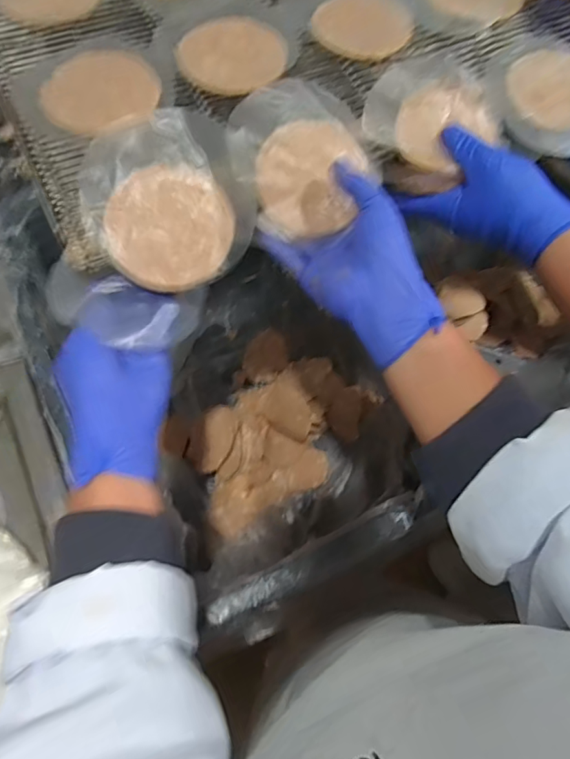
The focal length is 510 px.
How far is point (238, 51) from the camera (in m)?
0.418
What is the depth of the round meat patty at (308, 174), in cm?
38.3
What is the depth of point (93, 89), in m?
0.397
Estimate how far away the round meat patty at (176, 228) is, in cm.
36.0
